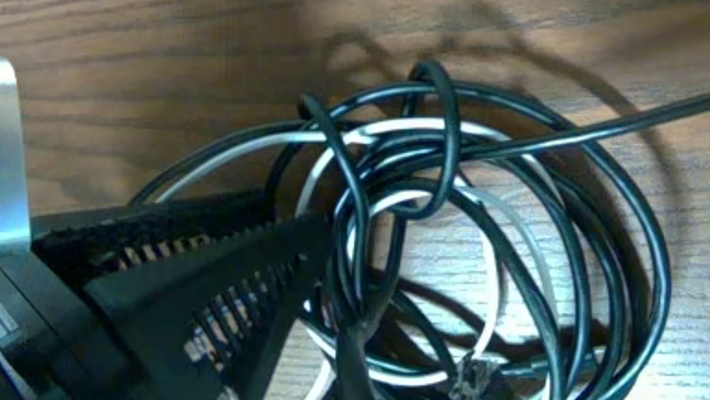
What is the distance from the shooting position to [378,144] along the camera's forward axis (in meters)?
0.196

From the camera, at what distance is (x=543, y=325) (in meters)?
0.177

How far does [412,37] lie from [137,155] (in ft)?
0.438

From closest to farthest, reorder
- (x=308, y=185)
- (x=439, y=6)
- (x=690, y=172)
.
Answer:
(x=690, y=172), (x=439, y=6), (x=308, y=185)

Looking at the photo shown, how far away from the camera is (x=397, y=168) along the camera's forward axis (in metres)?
0.196

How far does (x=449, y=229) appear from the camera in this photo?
20.4 centimetres

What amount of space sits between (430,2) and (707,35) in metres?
0.085

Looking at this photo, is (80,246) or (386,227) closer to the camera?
(80,246)

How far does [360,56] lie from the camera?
21.2 centimetres

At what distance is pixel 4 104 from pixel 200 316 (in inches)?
2.83

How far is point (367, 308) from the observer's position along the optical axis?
21.2cm

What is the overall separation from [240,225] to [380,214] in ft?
0.164

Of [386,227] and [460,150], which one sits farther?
[386,227]

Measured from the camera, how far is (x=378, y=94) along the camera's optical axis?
0.197m

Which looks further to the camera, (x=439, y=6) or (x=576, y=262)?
(x=439, y=6)

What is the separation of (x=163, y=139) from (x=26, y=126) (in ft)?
0.273

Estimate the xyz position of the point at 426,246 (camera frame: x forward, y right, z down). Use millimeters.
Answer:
(209, 26, 16)

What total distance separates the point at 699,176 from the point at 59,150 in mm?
265

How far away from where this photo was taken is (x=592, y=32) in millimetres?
176

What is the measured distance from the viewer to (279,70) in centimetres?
22.8

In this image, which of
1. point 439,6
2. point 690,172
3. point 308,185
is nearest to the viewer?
point 690,172

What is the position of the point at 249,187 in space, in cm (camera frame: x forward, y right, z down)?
(24.1, -4.1, -0.5)

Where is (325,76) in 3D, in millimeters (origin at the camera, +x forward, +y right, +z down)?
(220, -10, -45)
